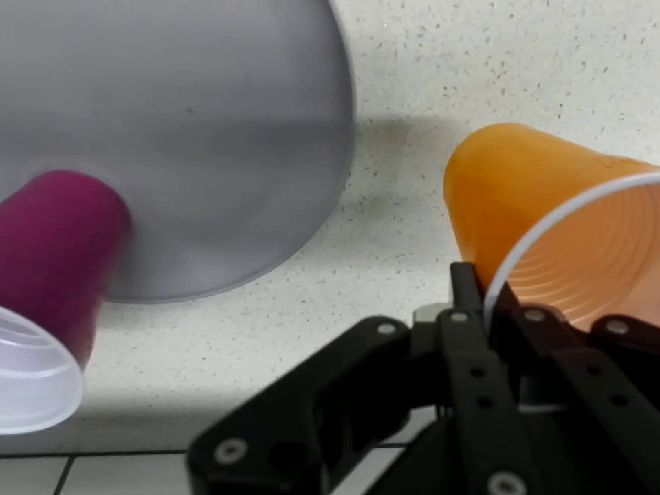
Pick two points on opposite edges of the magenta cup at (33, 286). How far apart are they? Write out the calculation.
Actual span ≈ 12.9 cm
Endpoints: (33, 179), (33, 431)
Span in the image = 431 − 179 = 252 px
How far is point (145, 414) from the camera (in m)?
0.425
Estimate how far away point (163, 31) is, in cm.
24.8
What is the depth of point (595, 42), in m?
0.274
